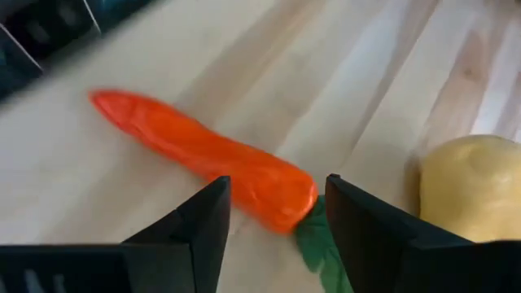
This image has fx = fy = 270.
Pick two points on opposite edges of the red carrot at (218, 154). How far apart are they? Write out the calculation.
True size: about 13.8 cm
Edge pixels: (123, 91), (306, 213)
Apparent size = sqrt((306 - 123)^2 + (213 - 91)^2) = 220 px
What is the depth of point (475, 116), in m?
0.266
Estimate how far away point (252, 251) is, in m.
0.166
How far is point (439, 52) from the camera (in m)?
0.288
